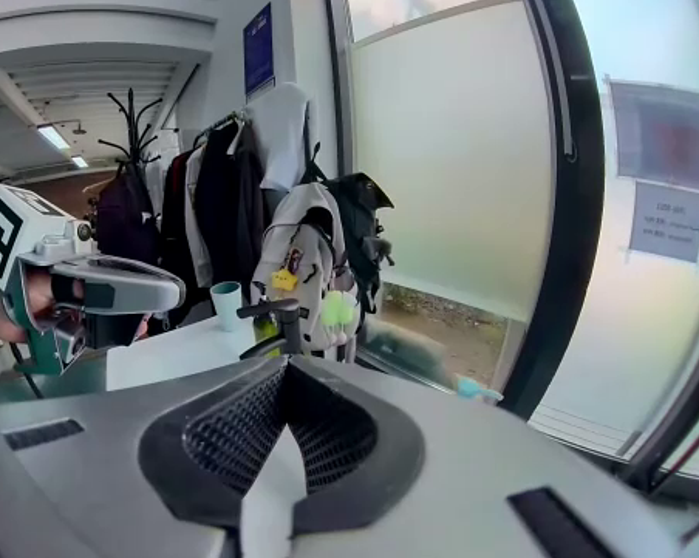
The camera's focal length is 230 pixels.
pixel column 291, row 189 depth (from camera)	0.754 m.
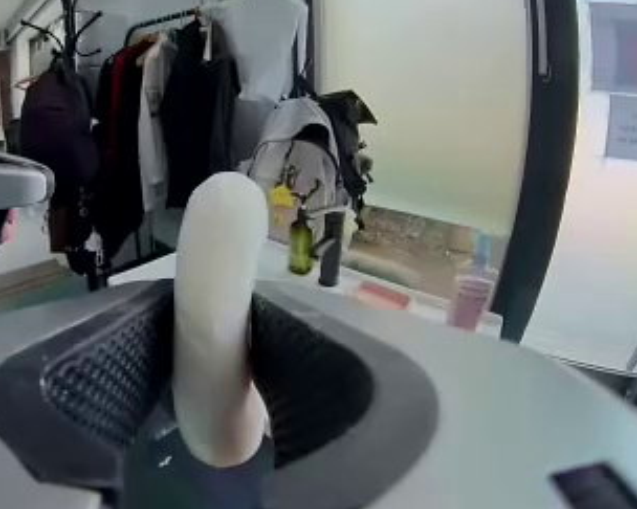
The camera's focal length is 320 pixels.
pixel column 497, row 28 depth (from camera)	0.964 m.
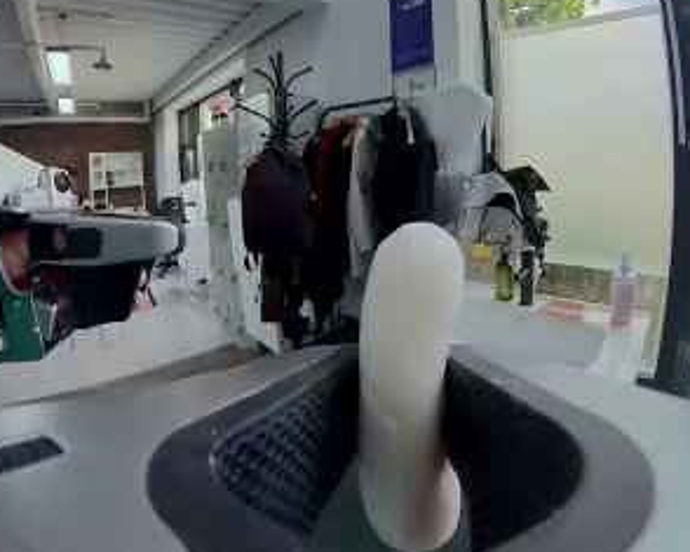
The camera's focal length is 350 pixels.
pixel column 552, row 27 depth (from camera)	1.271 m.
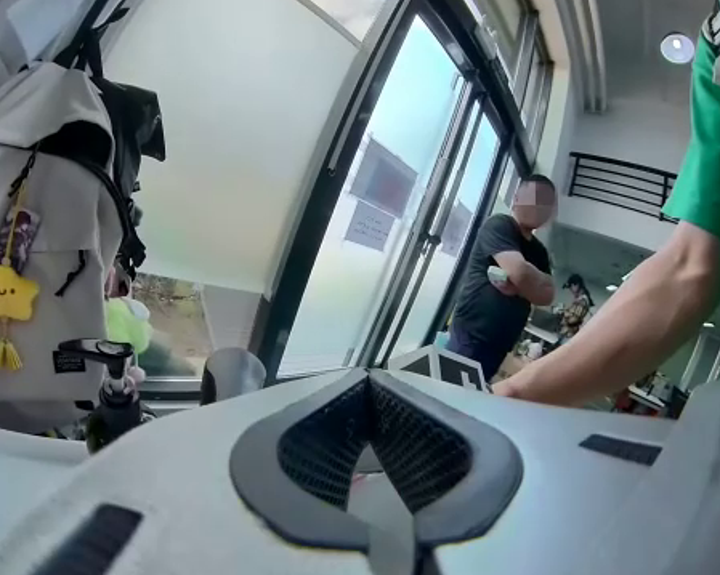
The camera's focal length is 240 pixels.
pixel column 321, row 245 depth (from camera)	1.123 m.
